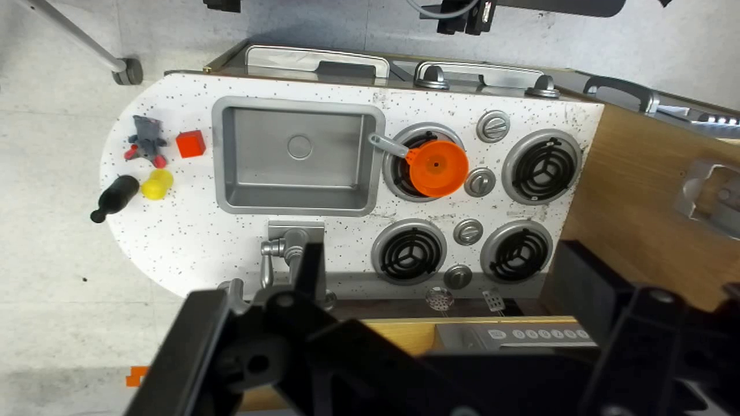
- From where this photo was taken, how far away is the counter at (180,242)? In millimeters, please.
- In this image, the depth of the counter at (180,242) is roughly 685 millimeters.
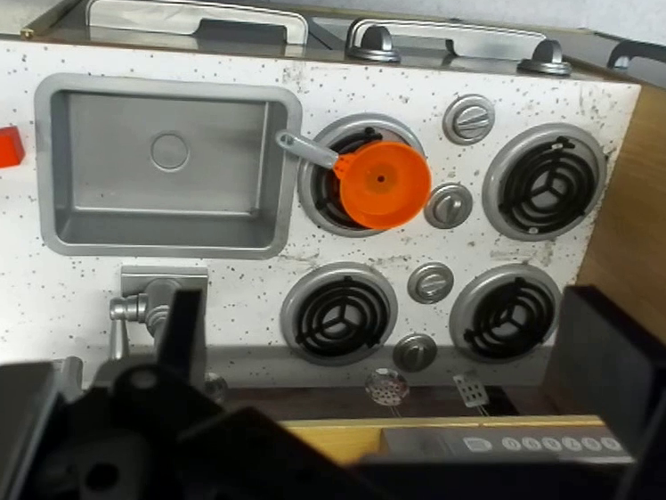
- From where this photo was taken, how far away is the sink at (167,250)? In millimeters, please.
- In this image, the depth of the sink at (167,250) is roughly 665 millimeters.
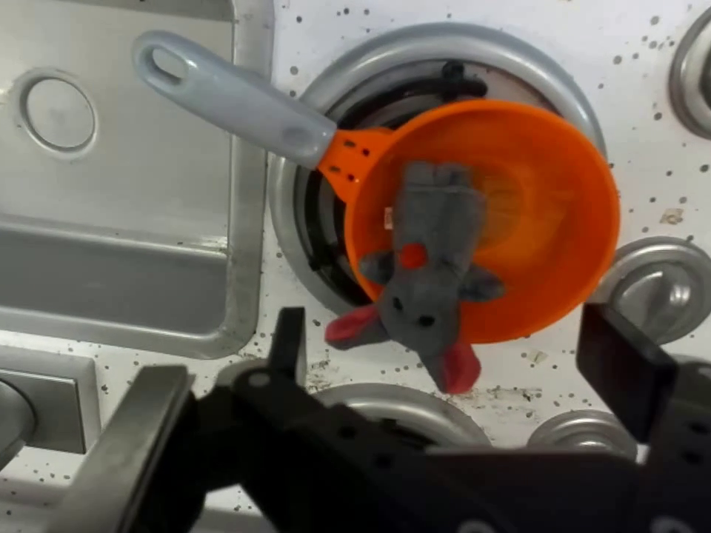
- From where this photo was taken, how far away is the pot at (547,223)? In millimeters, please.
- In this image, the depth of the pot at (547,223) is roughly 198 millimeters.
